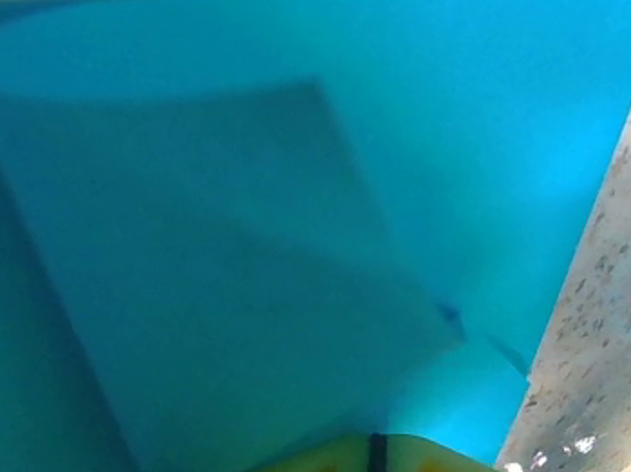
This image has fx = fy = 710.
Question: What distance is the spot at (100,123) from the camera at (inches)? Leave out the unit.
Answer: 1.8

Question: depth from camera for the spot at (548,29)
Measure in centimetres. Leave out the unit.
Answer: 6.7

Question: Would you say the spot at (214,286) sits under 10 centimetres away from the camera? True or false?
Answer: True

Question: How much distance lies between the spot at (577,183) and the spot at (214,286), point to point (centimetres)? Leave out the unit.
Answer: 5.1

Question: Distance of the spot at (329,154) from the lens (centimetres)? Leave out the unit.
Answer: 6.0

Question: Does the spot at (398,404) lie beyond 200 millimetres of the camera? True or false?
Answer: False

